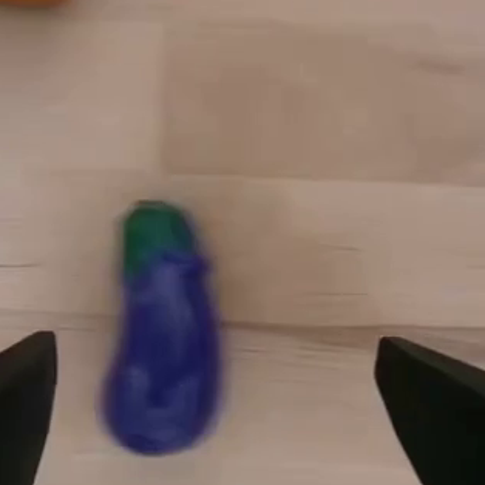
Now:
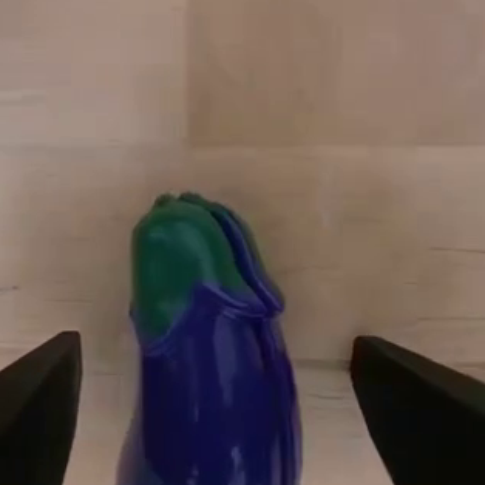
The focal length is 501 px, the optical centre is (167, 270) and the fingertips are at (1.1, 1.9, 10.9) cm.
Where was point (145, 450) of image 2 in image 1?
[128, 358]
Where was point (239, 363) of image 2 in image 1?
[182, 300]
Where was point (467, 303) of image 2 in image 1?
[342, 283]
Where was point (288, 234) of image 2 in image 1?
[224, 231]
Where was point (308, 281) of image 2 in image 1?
[239, 265]
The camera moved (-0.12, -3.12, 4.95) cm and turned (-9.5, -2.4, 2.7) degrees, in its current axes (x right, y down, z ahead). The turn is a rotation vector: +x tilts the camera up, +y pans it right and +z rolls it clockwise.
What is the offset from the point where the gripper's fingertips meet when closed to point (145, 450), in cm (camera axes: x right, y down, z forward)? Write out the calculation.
In image 1: (128, 358)
Lens distortion: small
Corrected for the turn = (128, 358) rotated by (9.5, 2.4, -2.7) degrees = (152, 275)
Shift in y = 275 - 450 = -175 px
Pixels from centre = 275 - 270 = 5 px
Depth = (focal length * move down - pixels from centre * move ahead) / shift = (501 * (-3.12) - 5 * 4.95) / (-175) = (-1563.12 - 24.75) / (-175) = -1587.87 / (-175) = 9.1 cm
Right of the camera = (x - centre x) * depth / focal length = (145 - 167) * 9.1 / 501 = -0.4 cm
Down from the camera = (y - centre y) * depth / focal length = (450 - 270) * 9.1 / 501 = 3.3 cm
From the fingertips = (right, down, depth) - fingertips = (-0.4, 3.3, 9.1) - (1.1, 1.9, 10.9) = (-1.5, 1.4, -1.8) cm
Between the fingers? yes
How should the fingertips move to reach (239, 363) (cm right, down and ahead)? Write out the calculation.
In image 1: (182, 300)
Lens distortion: small
Corrected for the turn = (182, 300) rotated by (9.5, 2.4, -2.7) degrees = (203, 215)
Shift in y = 215 - 363 = -148 px
Pixels from centre = 215 - 270 = -55 px
Depth = (focal length * move down - pixels from centre * move ahead) / shift = (501 * (-3.12) - (-55) * 4.95) / (-148) = (-1563.12 - (-272.25)) / (-148) = -1290.87 / (-148) = 8.7 cm
Right of the camera = (x - centre x) * depth / focal length = (239 - 167) * 8.7 / 501 = 1.3 cm
Down from the camera = (y - centre y) * depth / focal length = (363 - 270) * 8.7 / 501 = 1.6 cm
From the fingertips = (right, down, depth) - fingertips = (1.3, 1.6, 8.7) - (1.1, 1.9, 10.9) = (0.2, -0.3, -2.2) cm
Between the fingers? yes
